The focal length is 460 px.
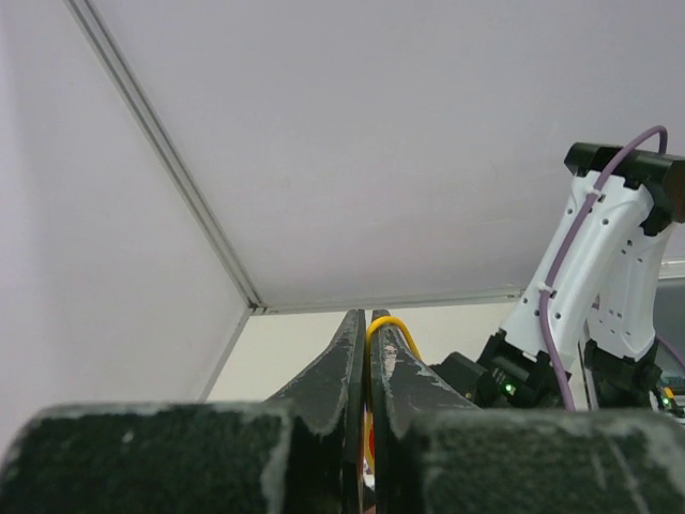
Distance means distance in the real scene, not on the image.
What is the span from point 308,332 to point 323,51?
55.5 centimetres

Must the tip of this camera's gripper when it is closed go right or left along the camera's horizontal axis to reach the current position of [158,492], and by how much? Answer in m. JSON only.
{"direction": "left", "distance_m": 0.020}

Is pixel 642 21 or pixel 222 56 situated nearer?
pixel 642 21

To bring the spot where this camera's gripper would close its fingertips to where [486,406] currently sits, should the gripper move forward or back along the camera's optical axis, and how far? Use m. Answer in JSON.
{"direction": "forward", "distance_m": 0.225}

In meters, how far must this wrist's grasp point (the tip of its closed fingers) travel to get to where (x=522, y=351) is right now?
0.316

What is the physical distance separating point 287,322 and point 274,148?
1.274 feet

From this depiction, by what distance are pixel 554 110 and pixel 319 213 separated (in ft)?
1.578

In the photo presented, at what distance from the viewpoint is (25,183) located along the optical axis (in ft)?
2.263

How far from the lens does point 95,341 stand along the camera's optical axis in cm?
76.6

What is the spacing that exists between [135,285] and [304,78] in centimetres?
47.0

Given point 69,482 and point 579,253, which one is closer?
point 69,482

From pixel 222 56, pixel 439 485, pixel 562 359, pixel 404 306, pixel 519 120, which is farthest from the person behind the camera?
pixel 404 306

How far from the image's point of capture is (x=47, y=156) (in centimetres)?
72.6

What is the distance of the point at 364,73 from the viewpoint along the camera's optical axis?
762mm

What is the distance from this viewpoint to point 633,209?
389 mm

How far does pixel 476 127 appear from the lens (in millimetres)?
771

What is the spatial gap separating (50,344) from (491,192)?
0.755m

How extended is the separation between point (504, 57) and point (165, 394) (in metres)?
0.831

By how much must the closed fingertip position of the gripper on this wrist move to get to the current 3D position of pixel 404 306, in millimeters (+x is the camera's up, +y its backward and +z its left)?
(-89, -850, -126)

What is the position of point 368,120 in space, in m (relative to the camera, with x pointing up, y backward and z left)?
(0.239, -0.809, -0.047)

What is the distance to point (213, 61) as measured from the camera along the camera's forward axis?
814 millimetres

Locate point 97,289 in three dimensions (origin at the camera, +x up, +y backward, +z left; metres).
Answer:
(-0.053, -0.779, 0.397)

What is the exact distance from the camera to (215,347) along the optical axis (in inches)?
40.68

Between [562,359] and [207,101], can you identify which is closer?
[562,359]

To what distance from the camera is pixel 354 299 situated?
1.080 m

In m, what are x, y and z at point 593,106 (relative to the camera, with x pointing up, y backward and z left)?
(0.238, -0.701, -0.397)

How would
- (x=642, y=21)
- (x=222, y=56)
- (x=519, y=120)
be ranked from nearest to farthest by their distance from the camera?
(x=642, y=21) < (x=519, y=120) < (x=222, y=56)
